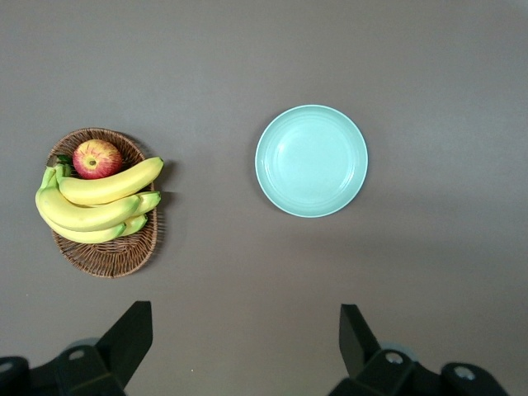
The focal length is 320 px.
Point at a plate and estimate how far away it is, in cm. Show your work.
Location: (280, 182)
Edges: (255, 161), (368, 161)
Apparent size = 368 − 255 = 113 px
Actual size ≈ 19.8 cm
Depth = focal length × actual size ÷ apparent size = 320 × 19.8 ÷ 113 = 56.1 cm
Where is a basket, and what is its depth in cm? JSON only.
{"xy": [116, 256], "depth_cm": 61.6}
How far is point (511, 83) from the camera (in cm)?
55.7
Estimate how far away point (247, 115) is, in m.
0.580
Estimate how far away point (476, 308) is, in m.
0.620
